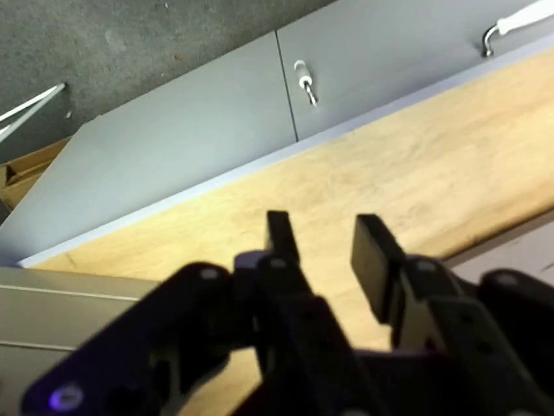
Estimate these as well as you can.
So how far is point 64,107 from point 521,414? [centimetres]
About 106.5 cm.
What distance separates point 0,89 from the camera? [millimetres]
Its depth is about 965 mm.
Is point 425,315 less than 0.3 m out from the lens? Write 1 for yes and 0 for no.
1
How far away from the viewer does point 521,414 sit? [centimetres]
Roughly 7.5 cm from the viewpoint.
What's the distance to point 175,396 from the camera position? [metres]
Maybe 0.104 m.
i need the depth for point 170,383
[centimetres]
The camera is 10.2 cm from point 170,383.
